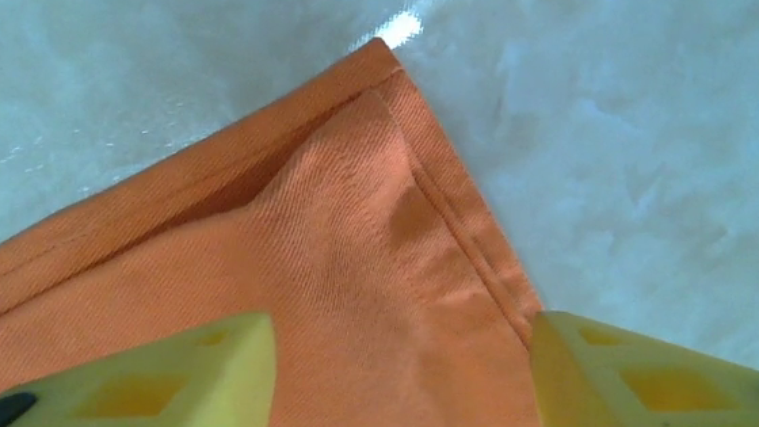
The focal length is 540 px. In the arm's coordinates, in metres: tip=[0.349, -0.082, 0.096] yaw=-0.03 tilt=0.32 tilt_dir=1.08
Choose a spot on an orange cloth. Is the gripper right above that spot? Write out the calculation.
Orange cloth: at (332, 213)
Spot straight below the gripper: (363, 205)
Offset right in the picture ≈ -0.010 m
Offset up in the picture ≈ -0.002 m
Picture right, in the arm's axes = (cos(yaw), sin(yaw)) = (cos(-0.03), sin(-0.03)) = (1.000, -0.030)
Picture up, in the arm's axes = (-sin(yaw), cos(yaw)) = (0.030, 1.000)
Move = offset right × picture right + offset up × picture up = -0.010 × (1.000, -0.030) + (-0.002) × (0.030, 1.000) = (-0.010, -0.002) m
New position = tip + move = (0.349, -0.082) + (-0.010, -0.002) = (0.339, -0.084) m
Length of the move = √((-0.010)² + (-0.002)²) = 0.010 m
Lined up (within 0.02 m)? 0.010 < 0.02, so yes
